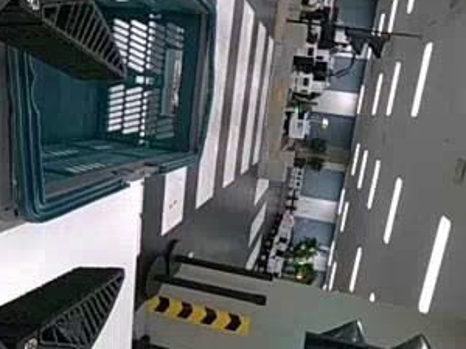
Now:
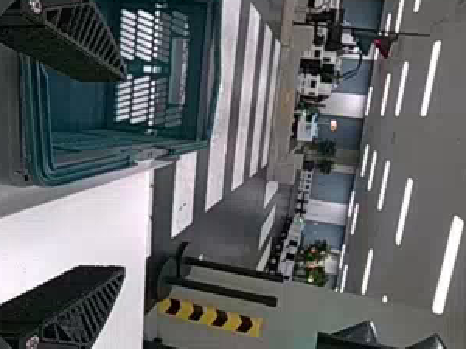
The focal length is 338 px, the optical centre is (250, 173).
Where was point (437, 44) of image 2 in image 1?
[429, 45]
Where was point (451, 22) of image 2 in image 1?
[443, 24]
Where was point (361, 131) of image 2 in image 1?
[352, 129]
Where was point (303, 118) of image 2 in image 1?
[295, 115]
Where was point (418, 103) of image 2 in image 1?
[409, 103]
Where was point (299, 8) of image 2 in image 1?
[293, 6]
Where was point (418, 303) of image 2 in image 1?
[405, 302]
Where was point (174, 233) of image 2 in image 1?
[164, 231]
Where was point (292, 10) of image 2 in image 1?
[286, 7]
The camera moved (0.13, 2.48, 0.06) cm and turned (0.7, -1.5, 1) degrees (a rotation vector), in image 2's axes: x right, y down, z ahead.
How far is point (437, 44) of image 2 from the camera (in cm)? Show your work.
Match in image 1: (429, 45)
Lens distortion: small
Without the rotation = (429, 45) rotated by (-0.7, 1.5, -1) degrees = (437, 45)
Parallax in y = 45 - 44 = 1 px, too small to triangulate
Depth by eye: about 563.2 cm
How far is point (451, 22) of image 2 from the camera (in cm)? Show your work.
Match in image 1: (443, 24)
Lens distortion: small
Without the rotation = (443, 24) rotated by (-0.7, 1.5, -1) degrees = (451, 23)
Parallax in y = 23 - 22 = 1 px, too small to triangulate
Depth by eye: about 516.6 cm
